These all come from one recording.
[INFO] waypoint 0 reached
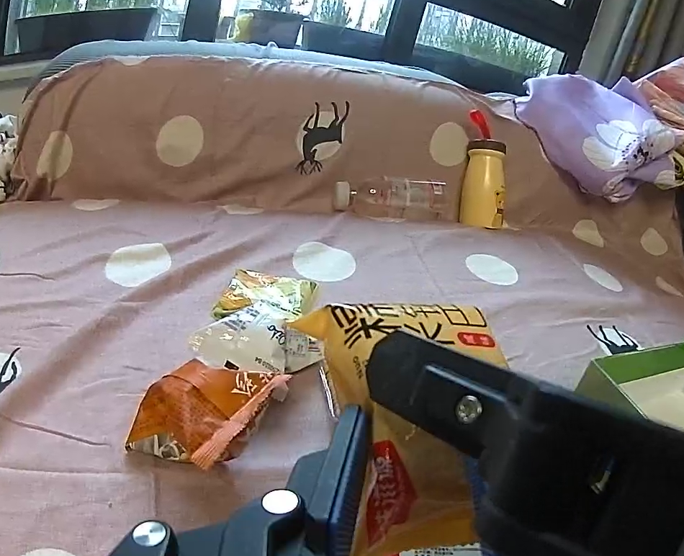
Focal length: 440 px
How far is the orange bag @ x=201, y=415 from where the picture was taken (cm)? 21.3 cm
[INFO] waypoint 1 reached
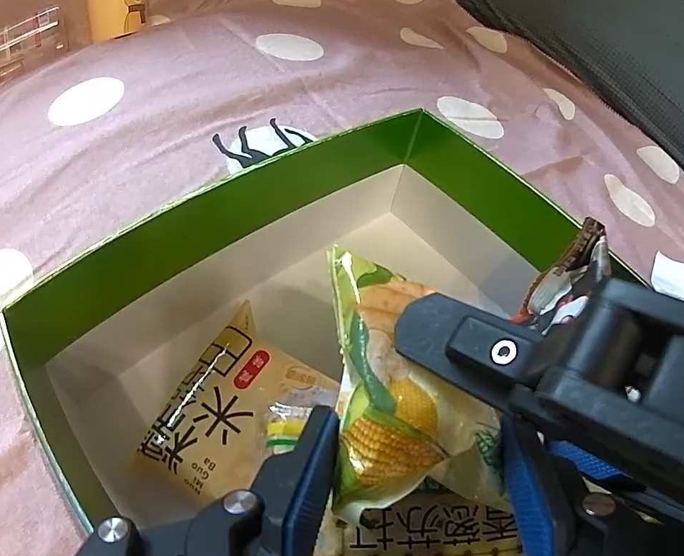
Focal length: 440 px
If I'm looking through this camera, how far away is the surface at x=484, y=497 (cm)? 10.5 cm
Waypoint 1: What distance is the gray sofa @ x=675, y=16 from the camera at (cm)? 43.8 cm
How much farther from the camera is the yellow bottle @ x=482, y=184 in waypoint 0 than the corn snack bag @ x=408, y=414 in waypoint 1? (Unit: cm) 54.3 cm
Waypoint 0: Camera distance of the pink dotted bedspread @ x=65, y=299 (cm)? 34.0 cm
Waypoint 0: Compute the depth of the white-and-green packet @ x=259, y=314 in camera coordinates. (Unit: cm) 30.6 cm
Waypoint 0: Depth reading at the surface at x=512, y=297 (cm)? 46.9 cm
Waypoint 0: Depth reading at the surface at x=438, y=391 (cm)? 8.2 cm
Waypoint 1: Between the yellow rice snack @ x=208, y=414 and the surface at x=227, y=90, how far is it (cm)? 27.0 cm
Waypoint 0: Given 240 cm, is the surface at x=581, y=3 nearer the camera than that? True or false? True
